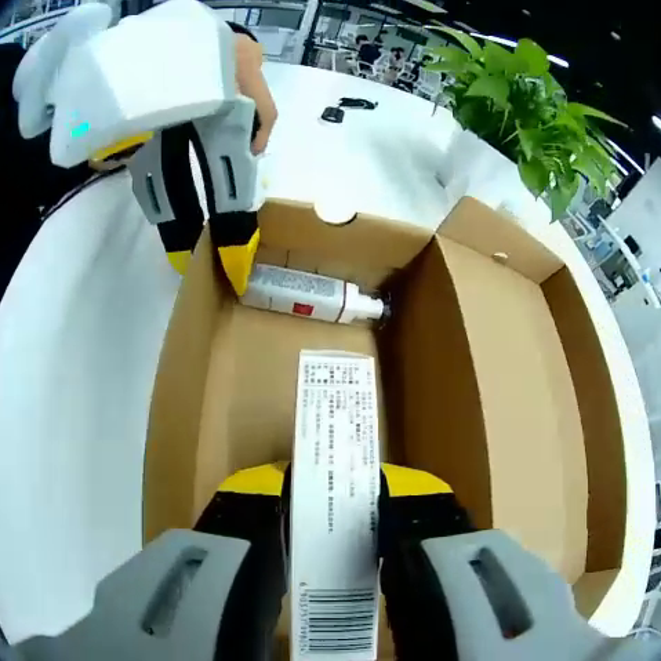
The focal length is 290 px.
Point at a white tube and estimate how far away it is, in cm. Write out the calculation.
Position in the image: (278, 289)
Opposite edges: (249, 284), (384, 309)
Size in pixels = sqrt((384 - 249)^2 + (309 - 284)^2) = 137 px
Actual size ≈ 10.0 cm
Depth = focal length * actual size / size in pixels = 290 * 10.0 / 137 = 21.2 cm
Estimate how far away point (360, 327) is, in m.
0.218
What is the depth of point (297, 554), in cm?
7.2
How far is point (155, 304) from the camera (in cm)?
18.9
